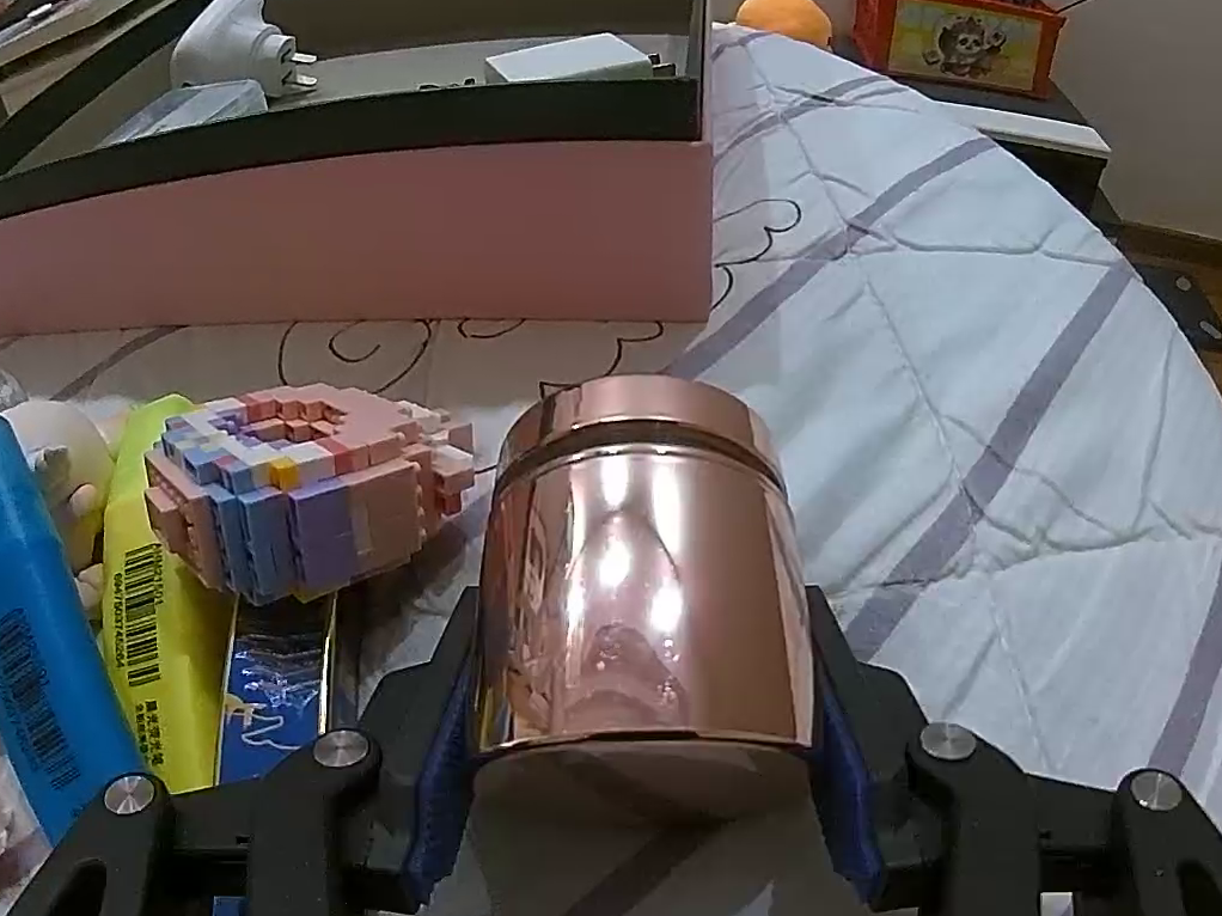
width of the copper tin at column 641, row 584 in scene (inches) ... 1.7
less depth (the copper tin at column 641, row 584 vs the red box at column 960, row 38) ... copper tin
